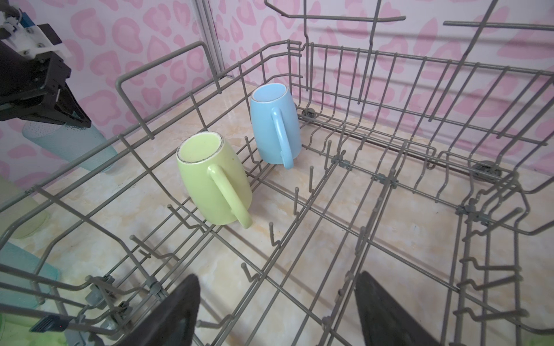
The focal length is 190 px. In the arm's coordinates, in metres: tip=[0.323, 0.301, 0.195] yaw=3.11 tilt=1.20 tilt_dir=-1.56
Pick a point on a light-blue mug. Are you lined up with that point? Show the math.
Light-blue mug: at (275, 127)
Spot straight below the gripper: (289, 330)
Gap right in the picture ≈ -0.003 m
Gap up in the picture ≈ 0.207 m
Picture right, in the arm's axes = (cos(yaw), sin(yaw)) = (cos(3.11), sin(3.11)) = (-1.000, 0.032)
Picture up, in the arm's axes = (-sin(yaw), cos(yaw)) = (-0.032, -1.000)
Move = gap right * picture right + gap up * picture up = -0.003 * (-1.000, 0.032) + 0.207 * (-0.032, -1.000) = (-0.004, -0.207) m
Target = tip + move = (0.323, 0.301) + (-0.004, -0.207) = (0.319, 0.094) m
Distance to move = sqrt((-0.004)^2 + (-0.207)^2) = 0.207 m
Lined up (within 0.02 m)? 0.207 >= 0.02, so no
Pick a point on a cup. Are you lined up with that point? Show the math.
Cup: at (208, 162)
Spot straight below the gripper: (289, 330)
Gap right in the picture ≈ -0.075 m
Gap up in the picture ≈ 0.126 m
Picture right, in the arm's axes = (cos(yaw), sin(yaw)) = (cos(3.11), sin(3.11)) = (-1.000, 0.032)
Picture up, in the arm's axes = (-sin(yaw), cos(yaw)) = (-0.032, -1.000)
Move = gap right * picture right + gap up * picture up = -0.075 * (-1.000, 0.032) + 0.126 * (-0.032, -1.000) = (0.071, -0.128) m
Target = tip + move = (0.323, 0.301) + (0.071, -0.128) = (0.394, 0.173) m
Distance to move = sqrt(0.071^2 + (-0.128)^2) = 0.146 m
Lined up (within 0.02 m)? 0.146 >= 0.02, so no
